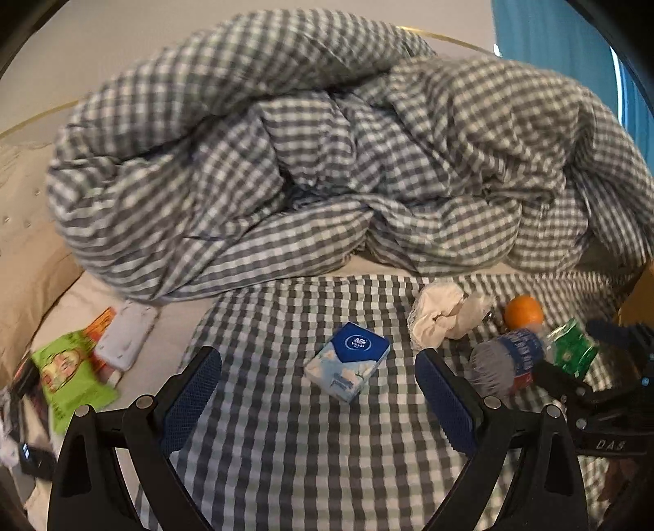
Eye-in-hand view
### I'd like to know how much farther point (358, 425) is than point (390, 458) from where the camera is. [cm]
2.8 cm

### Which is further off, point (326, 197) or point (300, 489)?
point (326, 197)

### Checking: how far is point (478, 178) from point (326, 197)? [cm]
20.8 cm

